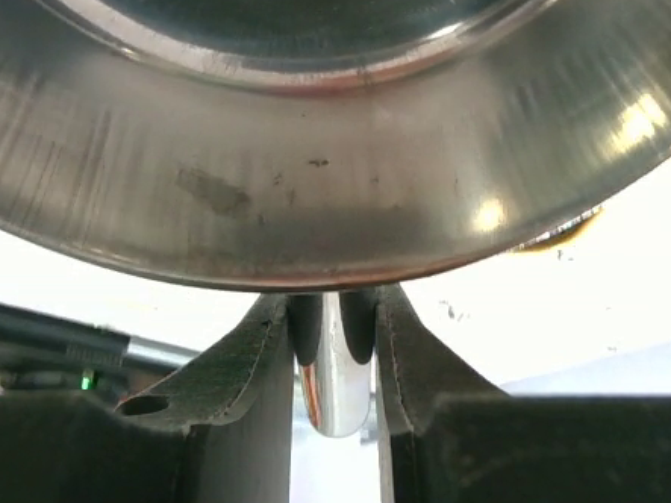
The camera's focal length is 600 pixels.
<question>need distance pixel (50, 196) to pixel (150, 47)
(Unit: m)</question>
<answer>About 0.03 metres</answer>
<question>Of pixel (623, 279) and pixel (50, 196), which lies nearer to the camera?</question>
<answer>Pixel (50, 196)</answer>
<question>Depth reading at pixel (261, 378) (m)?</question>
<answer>About 0.09 metres</answer>
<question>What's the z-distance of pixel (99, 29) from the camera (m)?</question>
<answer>About 0.09 metres</answer>
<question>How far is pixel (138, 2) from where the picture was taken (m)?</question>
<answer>About 0.10 metres</answer>
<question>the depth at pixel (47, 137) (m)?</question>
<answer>About 0.08 metres</answer>
